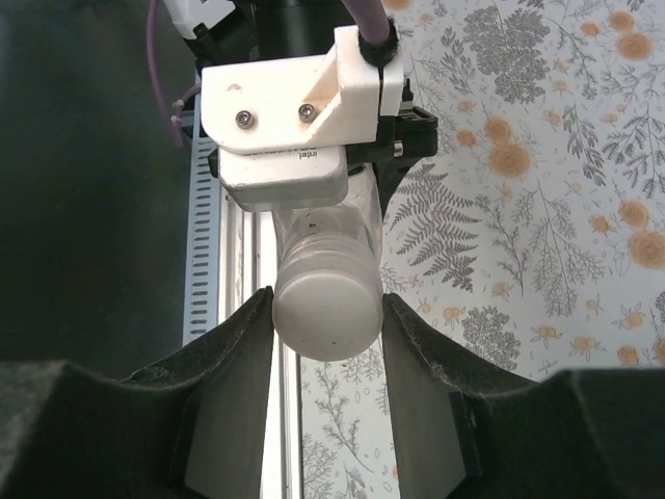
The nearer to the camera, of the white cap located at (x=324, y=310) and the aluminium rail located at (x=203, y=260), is the white cap.
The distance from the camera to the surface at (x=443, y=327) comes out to 43.2 centimetres.
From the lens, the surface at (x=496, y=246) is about 44.9 centimetres away.
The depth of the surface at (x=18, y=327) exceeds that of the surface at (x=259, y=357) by 37.4 centimetres.
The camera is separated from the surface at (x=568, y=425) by 3.8 centimetres.
